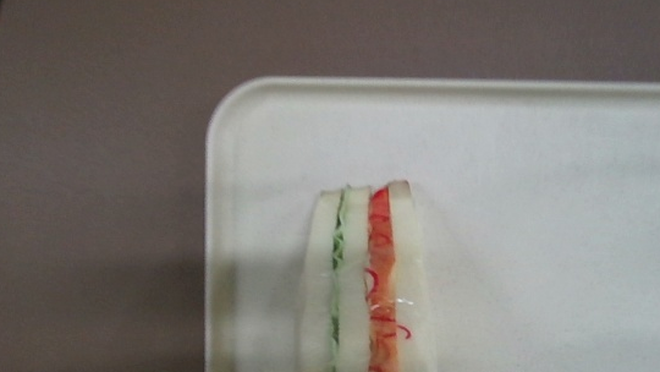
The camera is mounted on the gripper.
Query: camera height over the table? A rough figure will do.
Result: It's 247 millimeters up.
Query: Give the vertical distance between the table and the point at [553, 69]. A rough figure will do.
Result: Its height is 0 millimeters.
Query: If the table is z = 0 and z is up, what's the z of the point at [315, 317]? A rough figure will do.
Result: Its height is 58 millimeters.
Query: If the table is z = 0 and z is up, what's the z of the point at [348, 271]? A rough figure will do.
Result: It's 45 millimeters up.
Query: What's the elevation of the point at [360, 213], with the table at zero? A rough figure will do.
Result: Its height is 19 millimeters.
